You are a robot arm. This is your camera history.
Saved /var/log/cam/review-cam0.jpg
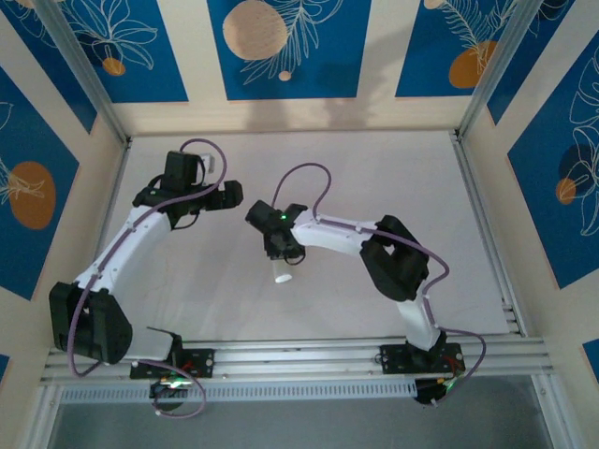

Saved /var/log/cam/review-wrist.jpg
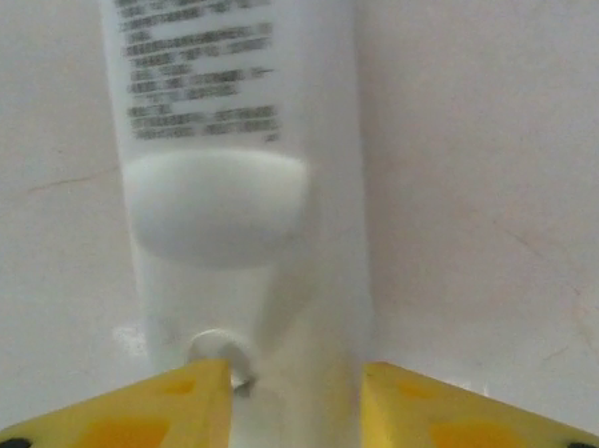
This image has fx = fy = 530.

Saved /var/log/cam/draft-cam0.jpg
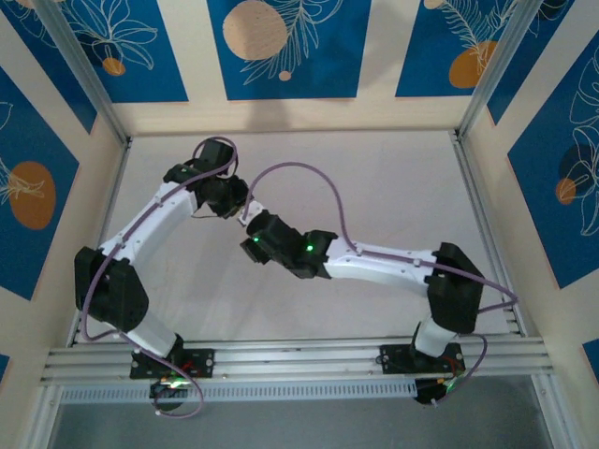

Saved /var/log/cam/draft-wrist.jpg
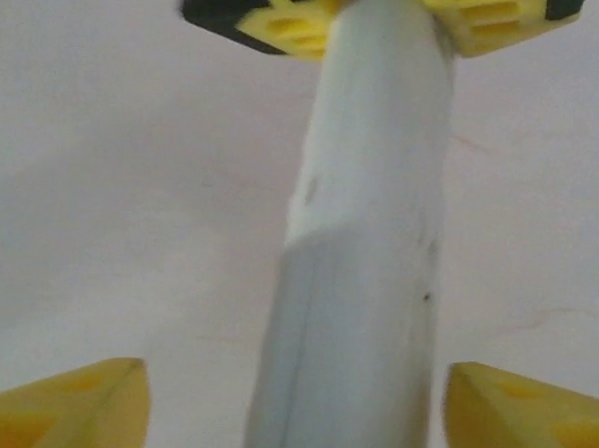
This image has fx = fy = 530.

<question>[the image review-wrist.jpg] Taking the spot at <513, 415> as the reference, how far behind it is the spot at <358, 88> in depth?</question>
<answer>Roughly 0.04 m</answer>
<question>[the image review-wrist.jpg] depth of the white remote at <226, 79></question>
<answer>Roughly 0.08 m</answer>
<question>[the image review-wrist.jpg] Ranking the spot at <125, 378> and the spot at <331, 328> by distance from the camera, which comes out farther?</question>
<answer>The spot at <125, 378></answer>
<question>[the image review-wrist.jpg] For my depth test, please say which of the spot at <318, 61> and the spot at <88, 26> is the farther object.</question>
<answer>The spot at <88, 26></answer>
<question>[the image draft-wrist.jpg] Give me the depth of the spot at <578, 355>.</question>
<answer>Roughly 0.28 m</answer>
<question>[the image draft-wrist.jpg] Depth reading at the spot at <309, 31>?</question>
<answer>Roughly 0.10 m</answer>
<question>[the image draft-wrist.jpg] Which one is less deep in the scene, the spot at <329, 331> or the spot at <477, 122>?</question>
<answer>The spot at <329, 331></answer>
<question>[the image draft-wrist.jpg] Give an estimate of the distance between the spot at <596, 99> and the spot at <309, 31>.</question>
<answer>Roughly 0.33 m</answer>
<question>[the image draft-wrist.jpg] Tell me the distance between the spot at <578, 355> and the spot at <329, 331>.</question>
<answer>Roughly 0.26 m</answer>
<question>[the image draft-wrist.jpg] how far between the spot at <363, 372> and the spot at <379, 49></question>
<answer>Roughly 0.05 m</answer>
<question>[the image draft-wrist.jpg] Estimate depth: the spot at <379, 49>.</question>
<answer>Roughly 0.09 m</answer>
